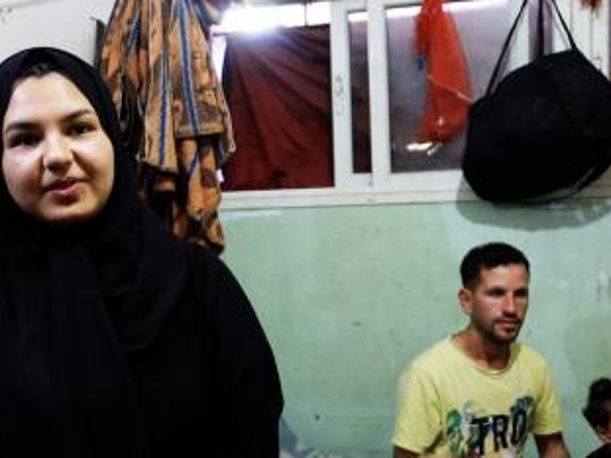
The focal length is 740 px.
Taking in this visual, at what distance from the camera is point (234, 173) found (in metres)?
3.04

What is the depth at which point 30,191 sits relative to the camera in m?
1.03

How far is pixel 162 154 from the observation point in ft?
6.95

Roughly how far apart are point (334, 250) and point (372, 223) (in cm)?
18

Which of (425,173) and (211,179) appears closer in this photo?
(211,179)

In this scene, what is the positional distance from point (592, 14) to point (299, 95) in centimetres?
108

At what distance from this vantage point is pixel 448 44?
107 inches

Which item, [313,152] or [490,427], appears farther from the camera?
[313,152]

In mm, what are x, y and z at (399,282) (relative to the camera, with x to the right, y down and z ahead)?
(354, 202, 2854)

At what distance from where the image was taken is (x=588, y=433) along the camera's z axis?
108 inches

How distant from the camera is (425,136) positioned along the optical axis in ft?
9.21

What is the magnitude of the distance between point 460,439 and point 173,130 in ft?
3.83

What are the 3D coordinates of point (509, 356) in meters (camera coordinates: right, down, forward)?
(0.56, 0.35, 2.09)

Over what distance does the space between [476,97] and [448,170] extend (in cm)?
28

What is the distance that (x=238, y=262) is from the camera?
2.99m

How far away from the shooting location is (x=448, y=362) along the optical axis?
78.9 inches

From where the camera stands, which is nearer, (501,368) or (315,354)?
(501,368)

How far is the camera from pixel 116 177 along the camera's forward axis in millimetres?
1111

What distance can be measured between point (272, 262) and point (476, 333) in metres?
1.10

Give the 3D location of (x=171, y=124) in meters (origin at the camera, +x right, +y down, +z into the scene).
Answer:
(-0.39, -0.31, 2.16)

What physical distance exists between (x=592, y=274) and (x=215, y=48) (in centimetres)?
167
